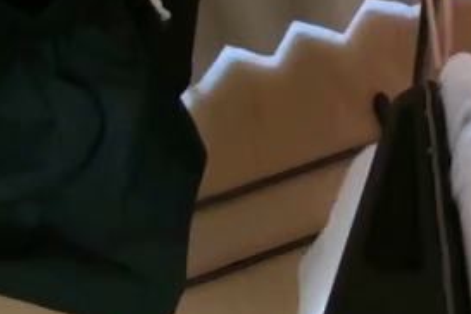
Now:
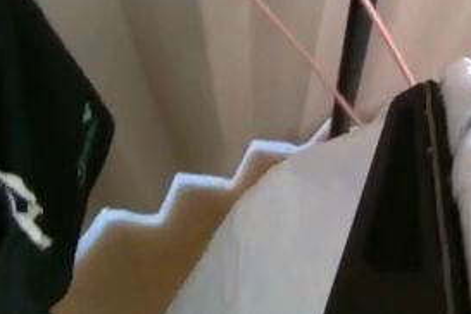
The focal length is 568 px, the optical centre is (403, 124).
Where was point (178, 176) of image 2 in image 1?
[294, 24]
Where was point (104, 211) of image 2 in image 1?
[226, 48]
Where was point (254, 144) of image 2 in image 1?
[367, 2]
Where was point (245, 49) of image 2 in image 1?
out of view
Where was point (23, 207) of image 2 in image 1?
out of view
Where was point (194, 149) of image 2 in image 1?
out of view
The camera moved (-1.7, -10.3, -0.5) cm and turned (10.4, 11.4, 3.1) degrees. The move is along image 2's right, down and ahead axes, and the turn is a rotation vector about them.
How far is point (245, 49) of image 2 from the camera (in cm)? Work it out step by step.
Same point in image 1: out of view, so can't triangulate
Depth by eye ≈ 107.6 cm
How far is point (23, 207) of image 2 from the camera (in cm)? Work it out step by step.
Same point in image 1: out of view, so can't triangulate
Depth by eye ≈ 46.3 cm
